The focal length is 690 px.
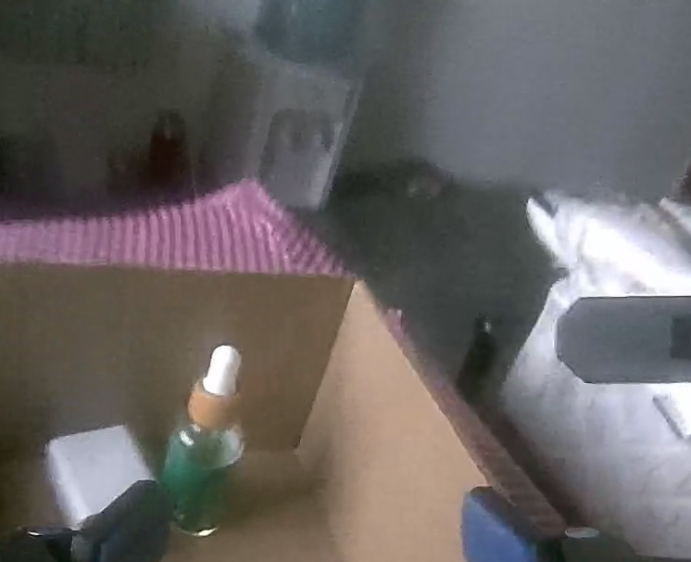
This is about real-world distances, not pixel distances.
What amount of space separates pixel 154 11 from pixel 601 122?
1.657 meters

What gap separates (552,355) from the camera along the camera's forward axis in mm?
726

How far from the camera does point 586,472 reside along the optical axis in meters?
0.688

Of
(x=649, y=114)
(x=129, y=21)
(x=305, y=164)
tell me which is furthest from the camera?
(x=649, y=114)

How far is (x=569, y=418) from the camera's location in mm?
709

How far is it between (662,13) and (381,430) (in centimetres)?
250.1

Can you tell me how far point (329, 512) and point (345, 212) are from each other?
4.927 feet

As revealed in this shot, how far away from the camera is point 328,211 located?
1.786 m

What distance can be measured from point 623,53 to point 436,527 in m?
2.410

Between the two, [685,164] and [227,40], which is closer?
[227,40]

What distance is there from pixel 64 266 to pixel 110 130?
145.8 cm

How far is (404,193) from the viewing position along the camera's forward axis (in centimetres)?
203.1

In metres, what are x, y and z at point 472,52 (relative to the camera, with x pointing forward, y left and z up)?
(1.979, -0.381, 0.685)

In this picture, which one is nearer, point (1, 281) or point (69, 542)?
point (69, 542)

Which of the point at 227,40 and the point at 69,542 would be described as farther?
the point at 227,40

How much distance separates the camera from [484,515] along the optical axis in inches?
4.78

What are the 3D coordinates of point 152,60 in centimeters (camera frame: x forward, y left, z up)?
(156.5, 45.6, 53.3)

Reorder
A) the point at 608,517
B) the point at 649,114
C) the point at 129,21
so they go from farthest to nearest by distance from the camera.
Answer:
the point at 649,114
the point at 129,21
the point at 608,517

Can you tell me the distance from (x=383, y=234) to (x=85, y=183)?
74.9 centimetres

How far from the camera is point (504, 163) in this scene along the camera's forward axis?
2292mm

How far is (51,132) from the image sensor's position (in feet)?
4.983

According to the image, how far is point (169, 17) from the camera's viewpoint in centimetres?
152.9

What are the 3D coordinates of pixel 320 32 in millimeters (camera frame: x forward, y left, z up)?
(1525, 53, 569)
